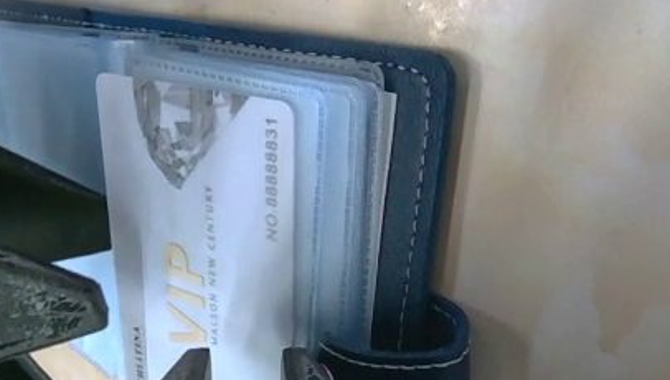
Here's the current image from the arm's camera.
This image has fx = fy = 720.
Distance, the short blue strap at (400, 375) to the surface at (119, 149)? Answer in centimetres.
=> Roughly 8.4 cm in a straight line.
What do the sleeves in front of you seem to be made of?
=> They seem to be made of clear, flexible plastic.
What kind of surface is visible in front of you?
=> It is a smooth, beige surface with a mottled, marble-like look.
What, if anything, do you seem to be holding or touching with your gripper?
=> Possibly the white VIP card
